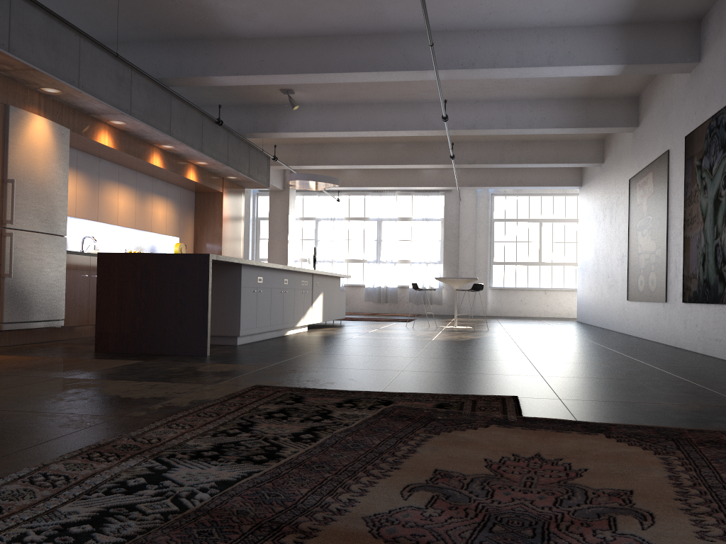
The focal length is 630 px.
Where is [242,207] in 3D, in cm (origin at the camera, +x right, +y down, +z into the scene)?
(-297, -156, 1261)

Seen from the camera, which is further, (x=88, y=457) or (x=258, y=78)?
(x=258, y=78)

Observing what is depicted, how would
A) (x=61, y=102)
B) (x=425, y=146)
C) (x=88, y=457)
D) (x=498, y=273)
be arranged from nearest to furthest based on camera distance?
(x=88, y=457) → (x=61, y=102) → (x=425, y=146) → (x=498, y=273)

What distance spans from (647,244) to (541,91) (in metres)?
2.99

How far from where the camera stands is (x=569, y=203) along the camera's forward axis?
19.1m

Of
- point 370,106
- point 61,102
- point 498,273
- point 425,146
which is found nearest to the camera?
point 61,102

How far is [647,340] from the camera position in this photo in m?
9.41

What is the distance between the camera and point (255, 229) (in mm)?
20198

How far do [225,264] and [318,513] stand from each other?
5691 mm

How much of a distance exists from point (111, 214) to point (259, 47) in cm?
323

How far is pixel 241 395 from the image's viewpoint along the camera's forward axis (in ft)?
11.8

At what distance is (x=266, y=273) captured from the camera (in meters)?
7.86

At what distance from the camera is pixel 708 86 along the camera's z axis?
7.22m

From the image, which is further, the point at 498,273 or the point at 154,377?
the point at 498,273

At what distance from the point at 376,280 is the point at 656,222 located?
11101 mm

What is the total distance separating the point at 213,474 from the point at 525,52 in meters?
7.15

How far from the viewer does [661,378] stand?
16.1 feet

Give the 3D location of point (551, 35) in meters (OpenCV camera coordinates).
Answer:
(2.00, -3.09, 7.76)

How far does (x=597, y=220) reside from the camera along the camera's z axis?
13.9 meters

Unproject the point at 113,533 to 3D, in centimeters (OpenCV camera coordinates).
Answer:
(-67, 61, 153)

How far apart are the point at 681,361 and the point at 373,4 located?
5183 millimetres

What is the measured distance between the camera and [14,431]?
268 centimetres
